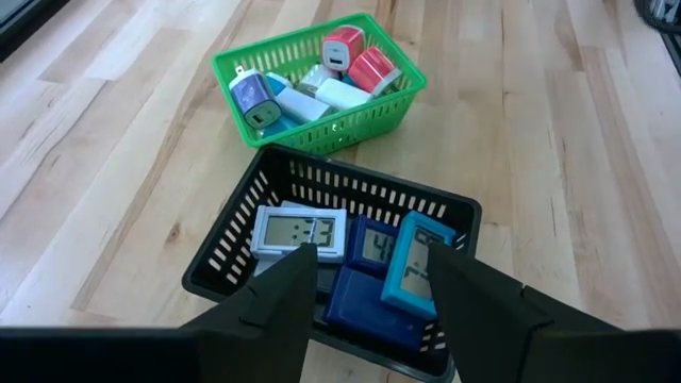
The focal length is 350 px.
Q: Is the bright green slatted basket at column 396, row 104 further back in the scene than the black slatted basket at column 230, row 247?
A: yes
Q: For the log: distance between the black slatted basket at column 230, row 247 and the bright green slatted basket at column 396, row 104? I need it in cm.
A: 17.1
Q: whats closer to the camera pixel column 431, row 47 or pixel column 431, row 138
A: pixel column 431, row 138
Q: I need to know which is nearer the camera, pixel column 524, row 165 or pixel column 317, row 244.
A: pixel column 317, row 244
